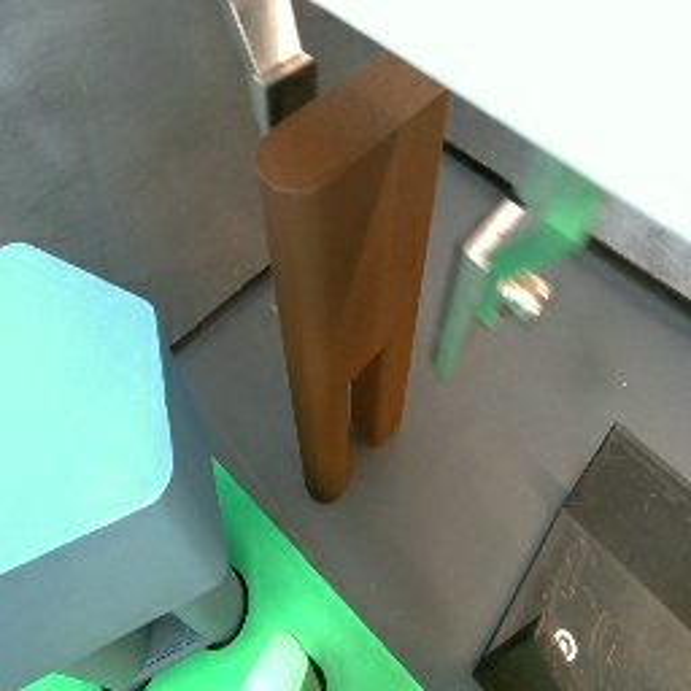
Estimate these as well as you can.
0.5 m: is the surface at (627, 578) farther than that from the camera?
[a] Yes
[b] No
b
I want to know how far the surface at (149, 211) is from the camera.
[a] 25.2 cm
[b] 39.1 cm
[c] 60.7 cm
a
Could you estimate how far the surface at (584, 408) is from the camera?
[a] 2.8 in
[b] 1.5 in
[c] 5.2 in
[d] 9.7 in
d
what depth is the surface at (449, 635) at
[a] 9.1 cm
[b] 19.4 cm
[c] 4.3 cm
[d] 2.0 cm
b
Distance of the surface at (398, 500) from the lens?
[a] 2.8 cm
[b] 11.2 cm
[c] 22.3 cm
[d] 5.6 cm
c
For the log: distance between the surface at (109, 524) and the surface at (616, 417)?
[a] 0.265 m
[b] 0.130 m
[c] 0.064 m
a
